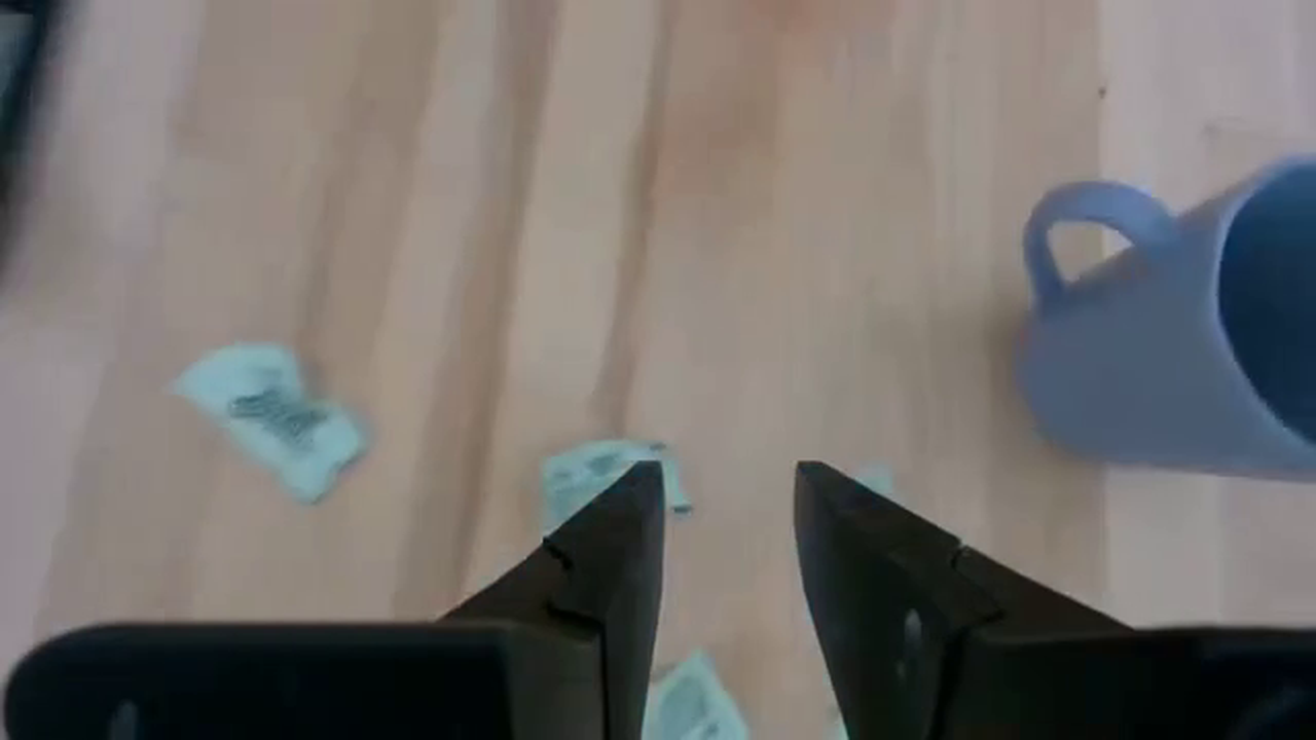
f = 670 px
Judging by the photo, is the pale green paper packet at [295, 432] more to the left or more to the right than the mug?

Left

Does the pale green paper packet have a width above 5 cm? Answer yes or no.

No

